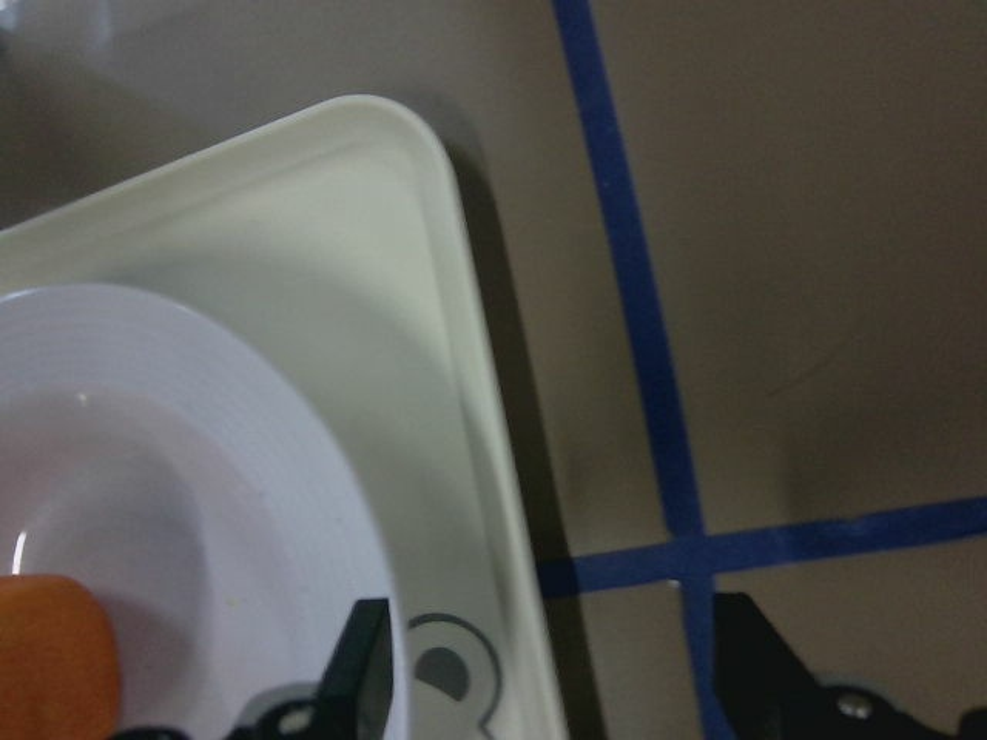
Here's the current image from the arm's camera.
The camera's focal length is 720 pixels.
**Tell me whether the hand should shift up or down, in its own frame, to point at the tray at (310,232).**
up

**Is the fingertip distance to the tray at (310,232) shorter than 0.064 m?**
No.

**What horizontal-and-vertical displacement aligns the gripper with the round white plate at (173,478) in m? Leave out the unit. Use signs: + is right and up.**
[-0.117, +0.014]

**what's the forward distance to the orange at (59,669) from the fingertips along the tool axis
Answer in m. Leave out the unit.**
0.053

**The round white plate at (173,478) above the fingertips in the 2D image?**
Yes.

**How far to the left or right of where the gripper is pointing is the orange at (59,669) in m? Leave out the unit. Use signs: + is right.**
-0.146

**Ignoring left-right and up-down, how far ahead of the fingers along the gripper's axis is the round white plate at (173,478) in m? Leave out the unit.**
0.073

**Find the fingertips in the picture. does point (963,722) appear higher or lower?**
Lower.

